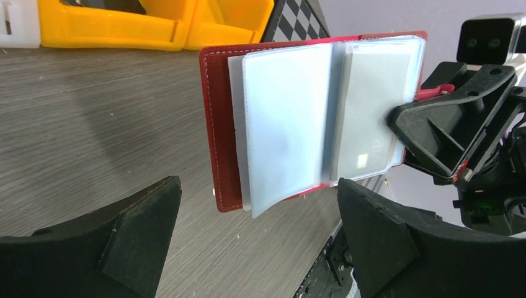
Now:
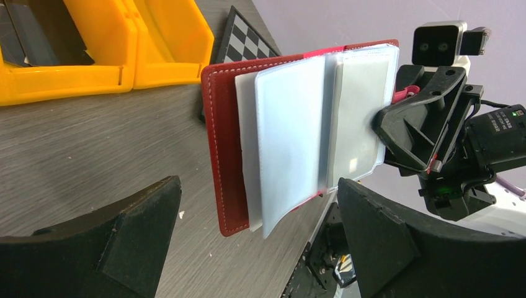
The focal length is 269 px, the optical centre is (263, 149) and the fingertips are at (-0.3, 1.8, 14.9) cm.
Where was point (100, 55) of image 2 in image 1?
[154, 5]
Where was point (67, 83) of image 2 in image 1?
[118, 32]
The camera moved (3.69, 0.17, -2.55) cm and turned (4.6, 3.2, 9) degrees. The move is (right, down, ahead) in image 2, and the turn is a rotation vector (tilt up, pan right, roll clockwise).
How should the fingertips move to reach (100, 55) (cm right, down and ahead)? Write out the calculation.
In image 1: (154, 5)
Lens distortion: small
Corrected for the turn = (154, 5) rotated by (-4.6, -3.2, -9) degrees = (121, 48)
Shift in x = 121 - 100 = 21 px
Pixels from centre = 121 - 263 = -142 px
Depth = (focal length * move right - pixels from centre * move ahead) / shift = (269 * 3.69 - (-142) * (-2.55)) / 21 = (992.61 - 362.1) / 21 = 630.51 / 21 = 30.0 cm
Right of the camera ~ -18.3 cm
Down from the camera ~ -10.6 cm
Offset = (right, down, depth) - fingertips = (-18.3, -10.6, 30.0) - (-0.3, 1.8, 14.9) = (-18.0, -12.4, 15.1) cm
Would closing now pinch that exact spot? no
